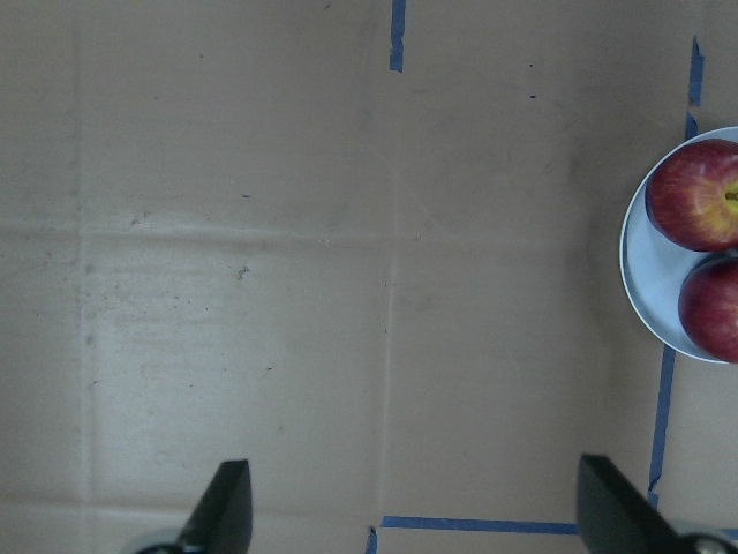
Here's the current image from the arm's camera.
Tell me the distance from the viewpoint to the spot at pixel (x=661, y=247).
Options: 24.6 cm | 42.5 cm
42.5 cm
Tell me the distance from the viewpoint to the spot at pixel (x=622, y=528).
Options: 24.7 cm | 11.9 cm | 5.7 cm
11.9 cm
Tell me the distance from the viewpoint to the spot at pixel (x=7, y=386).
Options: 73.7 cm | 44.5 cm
44.5 cm
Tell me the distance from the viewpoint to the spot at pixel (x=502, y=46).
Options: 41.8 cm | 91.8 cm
41.8 cm
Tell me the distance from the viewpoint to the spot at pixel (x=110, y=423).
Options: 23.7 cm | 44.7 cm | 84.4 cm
44.7 cm
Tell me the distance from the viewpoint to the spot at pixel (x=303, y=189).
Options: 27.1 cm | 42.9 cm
42.9 cm
